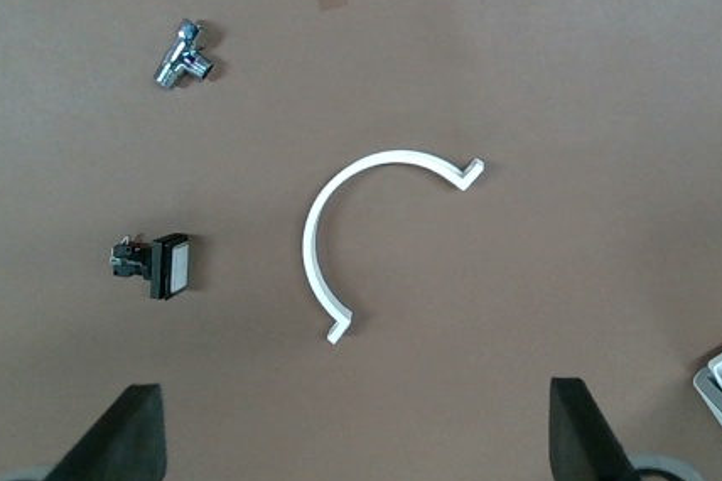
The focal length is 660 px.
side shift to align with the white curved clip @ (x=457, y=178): 6cm right.
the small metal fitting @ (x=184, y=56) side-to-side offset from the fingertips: 17cm left.
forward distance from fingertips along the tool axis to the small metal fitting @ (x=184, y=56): 39cm.
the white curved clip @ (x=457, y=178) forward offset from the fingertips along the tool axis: 38cm.
